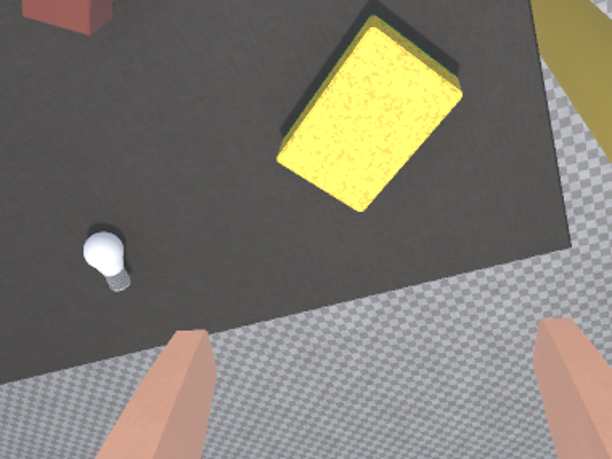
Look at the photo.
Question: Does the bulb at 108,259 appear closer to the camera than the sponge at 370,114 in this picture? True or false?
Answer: false

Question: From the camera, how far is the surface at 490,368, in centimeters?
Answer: 185.2

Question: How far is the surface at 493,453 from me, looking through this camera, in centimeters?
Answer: 209.7

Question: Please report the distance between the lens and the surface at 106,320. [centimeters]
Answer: 55.2

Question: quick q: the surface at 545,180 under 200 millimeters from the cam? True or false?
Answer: false

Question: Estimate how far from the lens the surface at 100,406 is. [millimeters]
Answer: 2143

